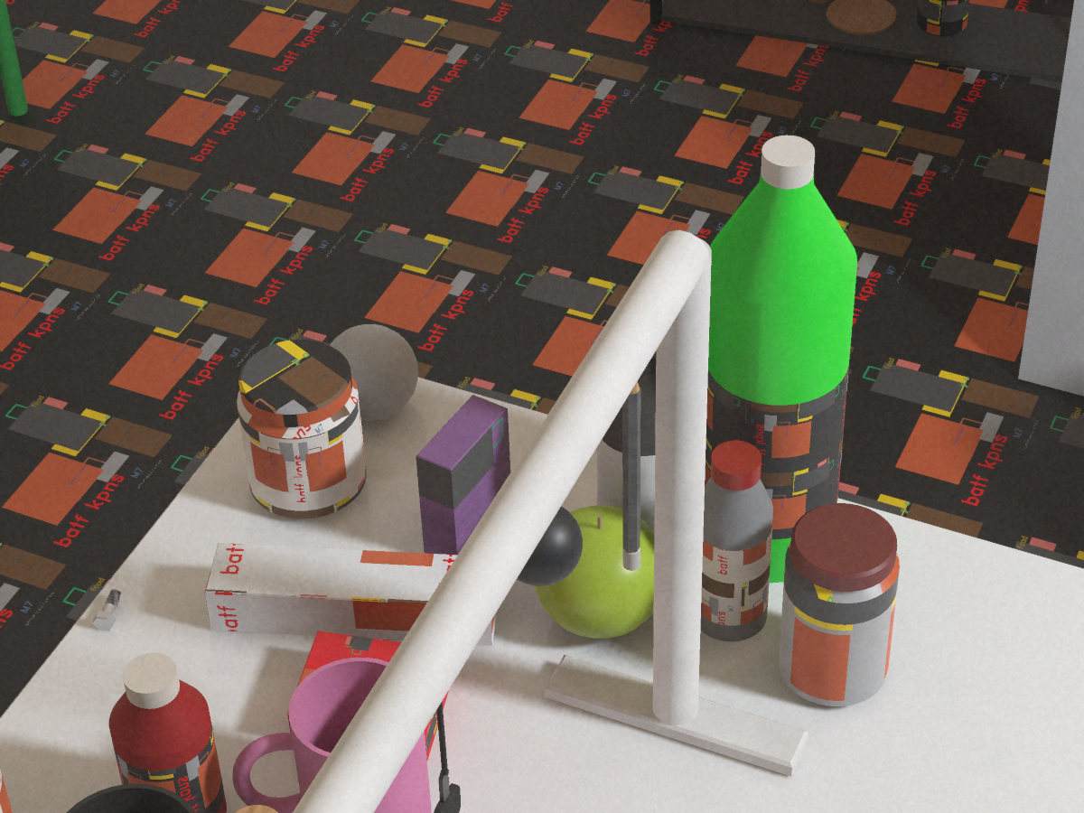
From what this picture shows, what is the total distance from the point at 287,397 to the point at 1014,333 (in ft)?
5.43

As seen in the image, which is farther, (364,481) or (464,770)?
(364,481)

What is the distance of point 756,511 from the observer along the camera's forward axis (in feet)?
4.67

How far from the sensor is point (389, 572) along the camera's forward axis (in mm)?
1490

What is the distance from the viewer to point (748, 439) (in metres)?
1.45

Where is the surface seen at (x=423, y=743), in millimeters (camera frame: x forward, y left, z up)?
(1344, 67, -191)

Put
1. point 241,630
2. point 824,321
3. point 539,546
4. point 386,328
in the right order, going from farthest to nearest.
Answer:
1. point 386,328
2. point 241,630
3. point 824,321
4. point 539,546

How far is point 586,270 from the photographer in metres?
3.10

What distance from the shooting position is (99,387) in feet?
9.71

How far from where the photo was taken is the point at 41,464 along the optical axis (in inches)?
112.47

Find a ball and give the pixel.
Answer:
[378,369]

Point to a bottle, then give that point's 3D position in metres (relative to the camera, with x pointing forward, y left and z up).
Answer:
[735,545], at (1.429, -0.117, -0.084)

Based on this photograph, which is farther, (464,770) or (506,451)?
(506,451)

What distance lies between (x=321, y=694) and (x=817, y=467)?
34.0 centimetres

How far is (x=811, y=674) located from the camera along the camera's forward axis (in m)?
1.43

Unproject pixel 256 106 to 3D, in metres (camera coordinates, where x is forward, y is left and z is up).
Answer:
(3.397, 0.410, 0.431)

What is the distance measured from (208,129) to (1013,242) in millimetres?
1133

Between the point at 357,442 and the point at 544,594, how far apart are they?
0.18m

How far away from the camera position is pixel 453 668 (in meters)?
0.99
